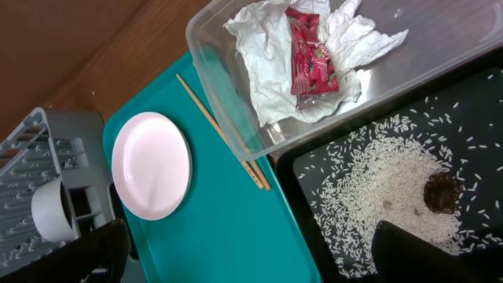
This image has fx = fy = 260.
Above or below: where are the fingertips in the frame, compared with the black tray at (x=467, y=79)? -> below
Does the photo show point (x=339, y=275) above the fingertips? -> no
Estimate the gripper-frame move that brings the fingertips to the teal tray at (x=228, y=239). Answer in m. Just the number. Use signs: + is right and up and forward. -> [-0.034, -0.229, 0.220]
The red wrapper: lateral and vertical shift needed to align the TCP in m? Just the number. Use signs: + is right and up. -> [0.073, 0.014]
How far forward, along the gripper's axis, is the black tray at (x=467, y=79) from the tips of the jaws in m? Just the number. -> 0.199
